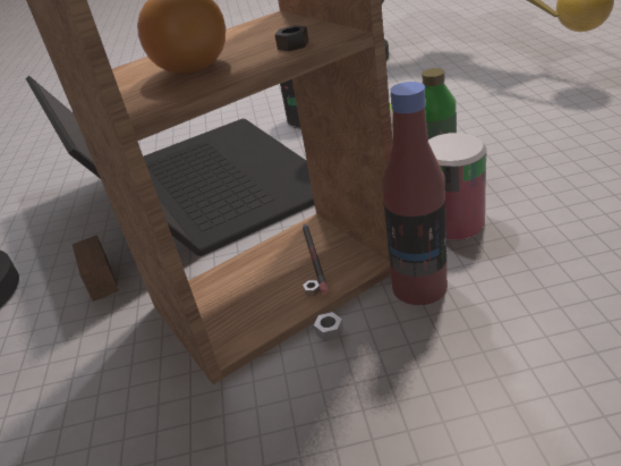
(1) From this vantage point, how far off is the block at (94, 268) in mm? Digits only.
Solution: 695
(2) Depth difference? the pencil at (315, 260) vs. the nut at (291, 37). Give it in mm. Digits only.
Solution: 180
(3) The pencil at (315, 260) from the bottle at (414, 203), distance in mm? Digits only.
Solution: 172
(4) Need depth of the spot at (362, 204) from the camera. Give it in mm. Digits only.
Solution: 660
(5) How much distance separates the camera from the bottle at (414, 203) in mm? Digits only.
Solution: 544
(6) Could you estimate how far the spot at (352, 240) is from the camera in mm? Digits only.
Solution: 709
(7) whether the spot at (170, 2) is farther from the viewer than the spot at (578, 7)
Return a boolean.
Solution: false
